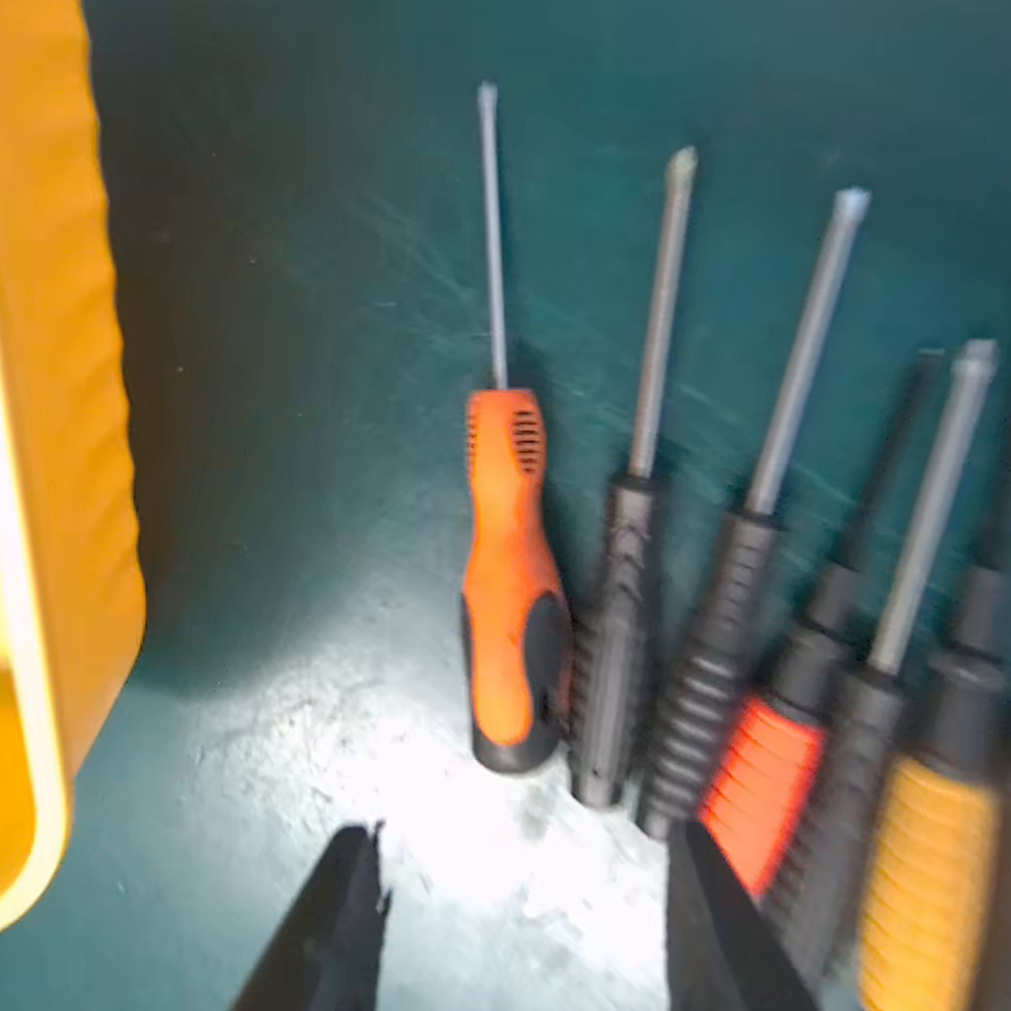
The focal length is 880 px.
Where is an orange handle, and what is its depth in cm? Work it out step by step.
Pixel: (515, 618)
Edges: (463, 580), (560, 580)
Apparent size = 560 - 463 = 97 px
Actual size ≈ 2.3 cm
Distance = focal length * actual size / apparent size = 880 * 2.3 / 97 = 20.9 cm
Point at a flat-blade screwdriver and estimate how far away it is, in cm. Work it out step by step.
Pixel: (714, 656)
Edges: (653, 837), (867, 195)
Apparent size = sqrt((867 - 653)^2 + (837 - 195)^2) = 677 px
Actual size ≈ 14.7 cm
Distance = focal length * actual size / apparent size = 880 * 14.7 / 677 = 19.1 cm
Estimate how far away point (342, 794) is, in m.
0.234
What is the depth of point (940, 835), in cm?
18.5
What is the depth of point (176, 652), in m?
0.242
